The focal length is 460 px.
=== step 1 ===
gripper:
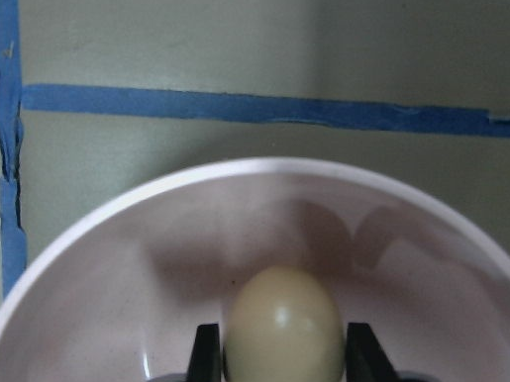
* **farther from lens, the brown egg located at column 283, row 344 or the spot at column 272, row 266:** the spot at column 272, row 266
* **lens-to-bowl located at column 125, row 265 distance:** 152 mm
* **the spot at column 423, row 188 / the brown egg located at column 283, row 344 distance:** 80 mm
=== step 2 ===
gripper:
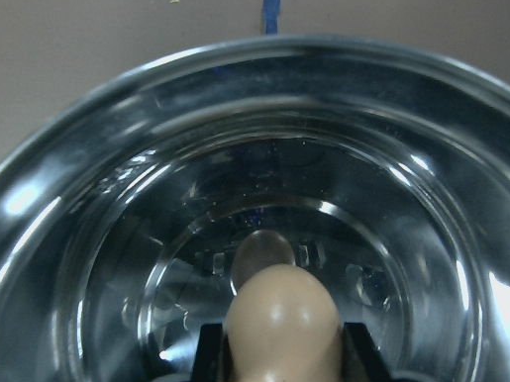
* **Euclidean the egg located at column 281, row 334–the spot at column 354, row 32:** 161 mm
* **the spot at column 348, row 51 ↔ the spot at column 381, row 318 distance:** 124 mm
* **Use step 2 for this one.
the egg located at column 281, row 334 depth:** 146 mm
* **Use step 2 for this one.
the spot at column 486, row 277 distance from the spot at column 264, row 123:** 114 mm
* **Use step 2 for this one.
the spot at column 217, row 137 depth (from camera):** 184 mm
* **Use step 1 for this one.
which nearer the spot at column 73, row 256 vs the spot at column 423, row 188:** the spot at column 73, row 256
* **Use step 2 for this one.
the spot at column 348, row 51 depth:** 155 mm
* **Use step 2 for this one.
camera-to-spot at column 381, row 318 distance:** 213 mm
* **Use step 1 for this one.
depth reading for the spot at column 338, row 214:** 155 mm
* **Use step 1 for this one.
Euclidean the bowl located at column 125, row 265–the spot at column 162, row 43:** 78 mm
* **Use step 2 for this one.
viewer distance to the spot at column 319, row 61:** 156 mm
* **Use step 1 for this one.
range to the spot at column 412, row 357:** 167 mm
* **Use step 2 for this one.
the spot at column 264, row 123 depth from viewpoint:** 183 mm
